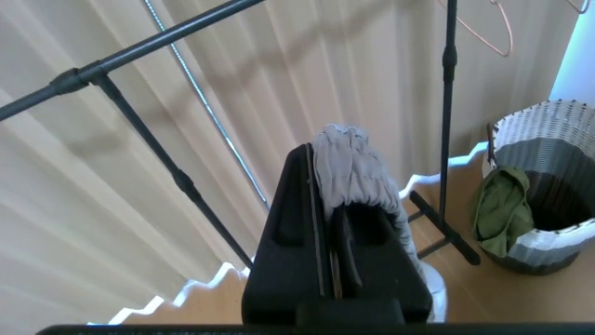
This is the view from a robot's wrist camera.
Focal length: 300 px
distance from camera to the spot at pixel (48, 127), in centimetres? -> 78.1
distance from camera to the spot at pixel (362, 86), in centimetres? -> 103.1
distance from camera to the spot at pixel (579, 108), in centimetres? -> 96.6
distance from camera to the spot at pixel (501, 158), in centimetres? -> 111.4
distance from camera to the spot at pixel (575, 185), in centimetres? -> 104.8
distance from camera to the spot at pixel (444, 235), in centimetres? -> 123.2
